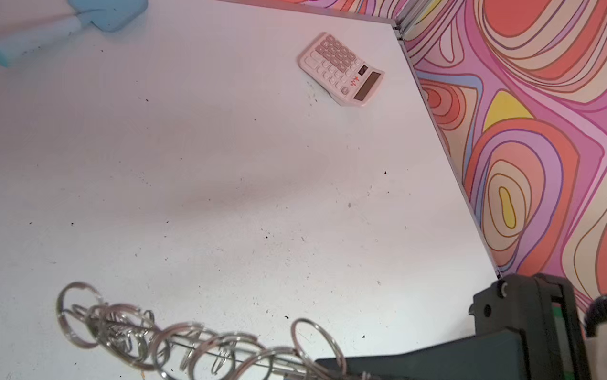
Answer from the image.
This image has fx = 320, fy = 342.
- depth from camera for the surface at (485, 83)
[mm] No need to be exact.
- Somewhere near 686 mm.
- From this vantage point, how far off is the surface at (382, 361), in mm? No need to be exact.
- 113 mm or so.
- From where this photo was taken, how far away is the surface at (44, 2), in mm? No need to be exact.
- Roughly 492 mm.
